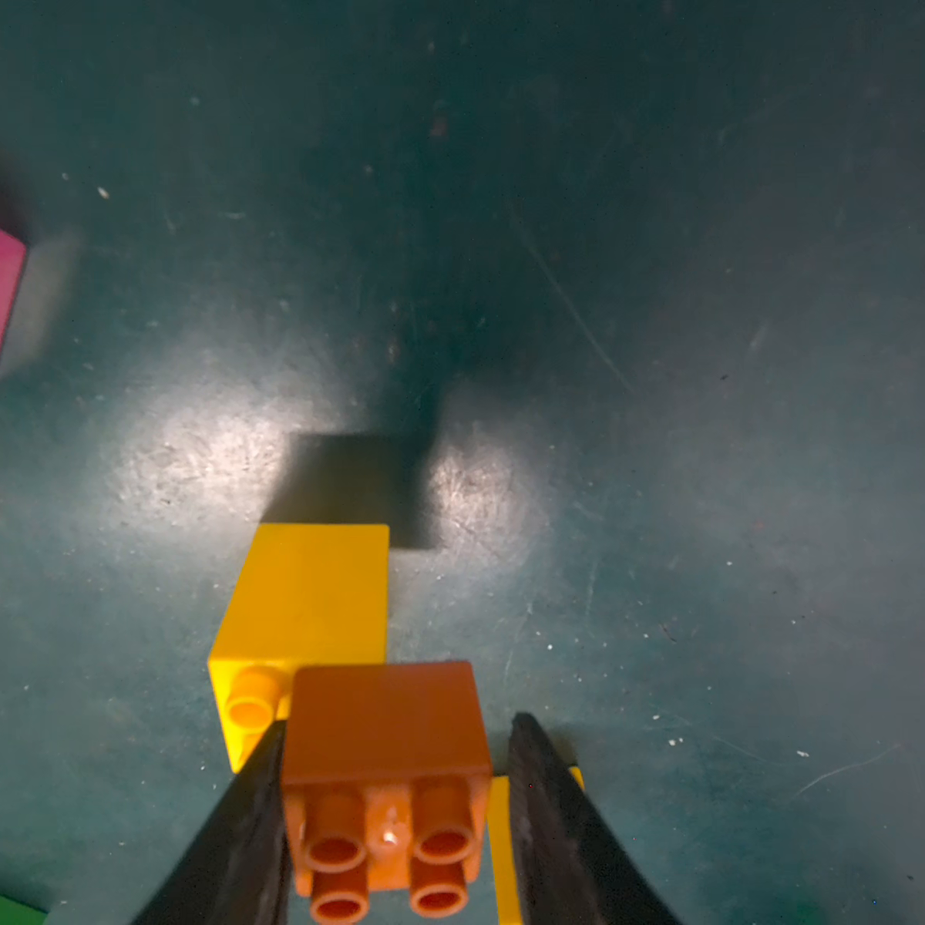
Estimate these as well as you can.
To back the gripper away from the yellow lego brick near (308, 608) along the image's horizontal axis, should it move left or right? right
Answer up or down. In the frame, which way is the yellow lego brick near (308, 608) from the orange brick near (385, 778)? up
